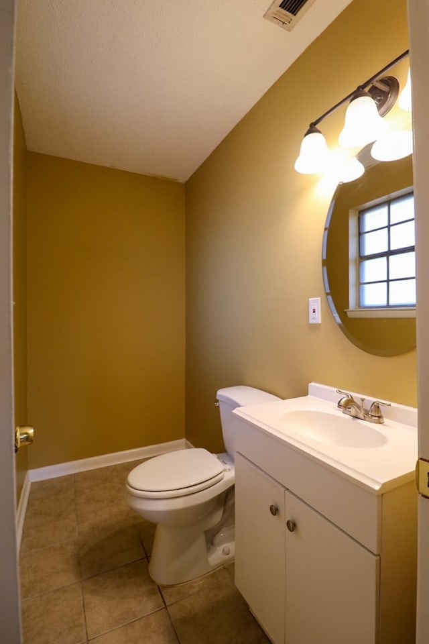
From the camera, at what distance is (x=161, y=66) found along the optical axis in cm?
147

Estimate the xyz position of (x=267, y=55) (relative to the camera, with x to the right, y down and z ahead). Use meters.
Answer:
(0.25, -1.28, 1.42)

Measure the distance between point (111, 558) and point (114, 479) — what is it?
30.7 inches

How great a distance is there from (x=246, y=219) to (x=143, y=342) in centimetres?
138

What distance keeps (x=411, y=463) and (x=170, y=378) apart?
7.15 feet

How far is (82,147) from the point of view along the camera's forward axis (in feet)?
7.07

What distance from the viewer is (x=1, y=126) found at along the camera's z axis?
55cm

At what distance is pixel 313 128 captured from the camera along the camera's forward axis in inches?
47.8

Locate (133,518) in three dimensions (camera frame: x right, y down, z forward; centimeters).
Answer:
(-50, 120, 182)

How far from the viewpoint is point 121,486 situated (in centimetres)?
217

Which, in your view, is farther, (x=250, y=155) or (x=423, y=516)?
(x=250, y=155)

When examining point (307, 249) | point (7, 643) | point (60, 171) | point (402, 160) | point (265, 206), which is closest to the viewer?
point (7, 643)

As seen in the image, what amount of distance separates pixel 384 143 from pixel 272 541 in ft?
4.62

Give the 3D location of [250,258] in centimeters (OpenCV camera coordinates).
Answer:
(22, -39, 181)

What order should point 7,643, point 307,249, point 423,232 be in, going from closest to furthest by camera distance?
point 423,232 < point 7,643 < point 307,249

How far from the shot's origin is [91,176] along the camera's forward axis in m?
2.39

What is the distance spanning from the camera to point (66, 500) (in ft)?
6.61

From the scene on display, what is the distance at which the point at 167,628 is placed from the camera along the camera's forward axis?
1169 mm

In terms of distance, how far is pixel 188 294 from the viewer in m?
2.72

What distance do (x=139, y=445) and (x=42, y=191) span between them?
2.19m

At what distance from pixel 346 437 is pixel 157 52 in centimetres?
187

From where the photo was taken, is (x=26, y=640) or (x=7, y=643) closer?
(x=7, y=643)

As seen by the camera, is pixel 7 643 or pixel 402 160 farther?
pixel 402 160
